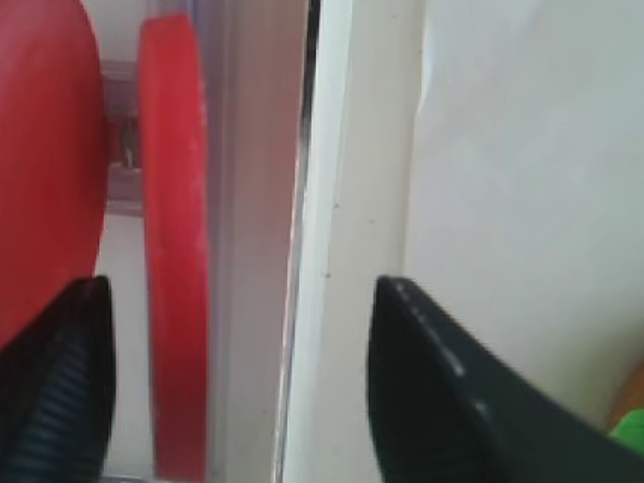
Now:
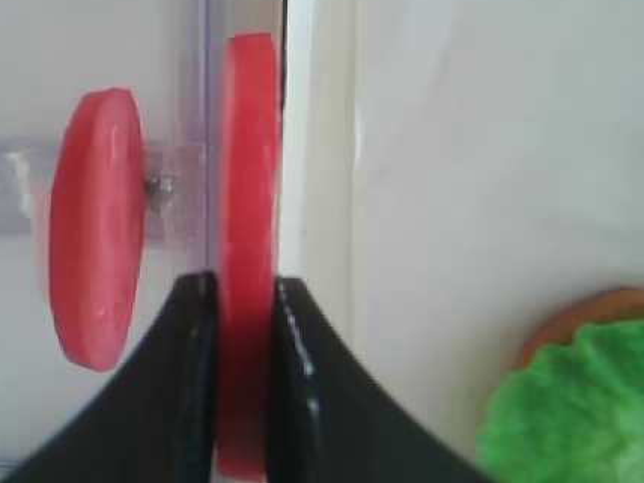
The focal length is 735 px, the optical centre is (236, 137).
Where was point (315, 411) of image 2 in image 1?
on the gripper
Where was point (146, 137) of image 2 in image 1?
[109, 57]
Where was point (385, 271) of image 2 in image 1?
[452, 258]
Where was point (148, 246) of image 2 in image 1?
[113, 210]
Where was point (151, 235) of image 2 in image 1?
[117, 196]
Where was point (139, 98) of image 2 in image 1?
out of view
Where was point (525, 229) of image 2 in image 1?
out of view
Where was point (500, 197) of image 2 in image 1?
[634, 161]
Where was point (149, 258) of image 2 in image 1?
[114, 227]
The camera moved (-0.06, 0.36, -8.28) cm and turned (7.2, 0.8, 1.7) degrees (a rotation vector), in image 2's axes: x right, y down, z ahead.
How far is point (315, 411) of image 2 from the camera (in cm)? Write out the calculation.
In image 1: it moves with the camera, so can't triangulate
Depth by eye ≈ 7.8 cm
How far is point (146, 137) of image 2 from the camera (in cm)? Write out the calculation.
In image 1: (109, 57)
Lens distortion: small
With the camera's turn undone = (109, 57) rotated by (-7.2, -0.8, -1.7) degrees = (98, 154)
Parallax in x = 98 - 146 = -48 px
Pixels from centre = 98 - 236 = -138 px
Depth = (focal length · move right - pixels from centre · move ahead) / parallax = (735 · (-0.06) - (-138) · (-8.28)) / (-48) = (-44.1 - 1142.64) / (-48) = -1186.74 / (-48) = 24.7 cm
